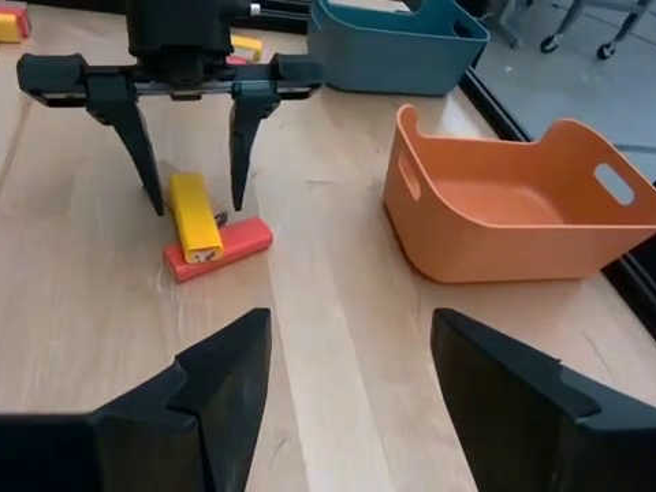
Is the gap between the camera and the surface at (122, 52) smaller than 0.8 m? Answer yes or no.

Yes

How far off is the surface at (502, 286) from whoever took this picture in m?

0.357 m

How far off is the surface at (327, 131) from whoever took this picture in m?

0.455 m

At what distance from the camera does the surface at (312, 104) appear in m?

0.483 m

How much distance separates the camera from the surface at (453, 155) in m?

0.406 m

